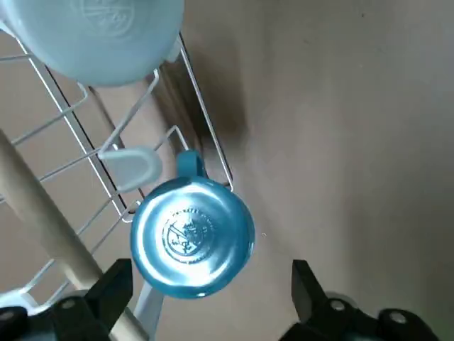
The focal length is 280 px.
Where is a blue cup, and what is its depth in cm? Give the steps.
Position in the image: (193, 231)
Edge pixels: (148, 281), (228, 190)
Size in pixels = sqrt((228 - 148)**2 + (281 - 190)**2) = 121 px
True size ~ 6.5 cm
Distance = focal length * true size / size in pixels = 280 * 6.5 / 121 = 15.0 cm
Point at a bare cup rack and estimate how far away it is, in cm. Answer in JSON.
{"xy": [23, 191], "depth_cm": 11.1}
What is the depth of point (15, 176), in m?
0.11
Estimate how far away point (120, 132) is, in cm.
27.3
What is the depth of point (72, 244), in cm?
12.3
